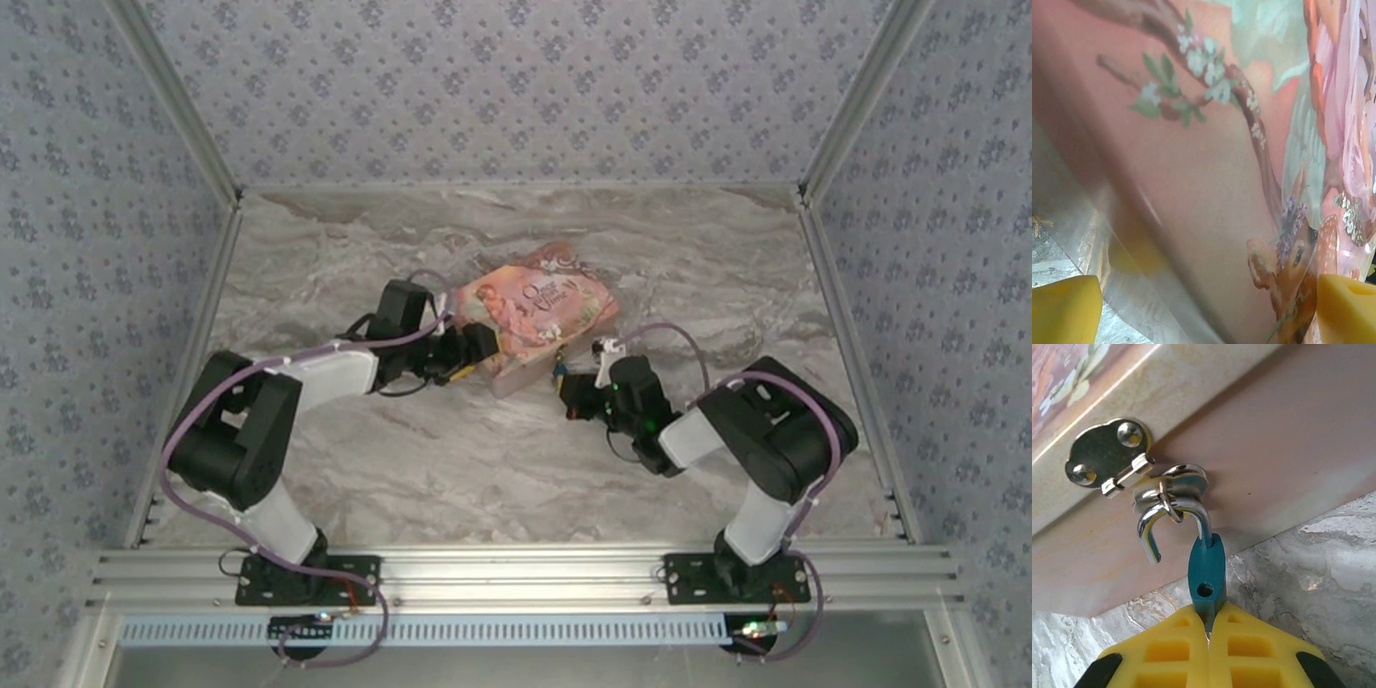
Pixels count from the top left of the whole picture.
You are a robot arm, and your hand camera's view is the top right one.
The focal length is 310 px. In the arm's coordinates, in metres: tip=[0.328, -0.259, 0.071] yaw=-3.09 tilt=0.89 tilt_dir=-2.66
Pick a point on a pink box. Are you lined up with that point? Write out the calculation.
Pink box: pixel (1205, 170)
Where the gripper would land if lowered straight down: (1205, 292)
Offset right in the picture ≈ -0.029 m
Offset up in the picture ≈ 0.042 m
Picture right, in the arm's axes = (cos(yaw), sin(yaw)) = (cos(-3.09), sin(-3.09)) = (-0.999, -0.052)
Picture up, in the arm's axes = (-sin(yaw), cos(yaw)) = (0.052, -0.999)
Move = offset right × picture right + offset up × picture up = -0.029 × (-0.999, -0.052) + 0.042 × (0.052, -0.999) = (0.031, -0.040) m
New position = tip + move = (0.328, -0.259) + (0.031, -0.040) = (0.359, -0.299) m
Distance to move = √(0.031² + (-0.040)²) = 0.051 m
Lined up (within 0.02 m)? 0.051 ≥ 0.02, so no
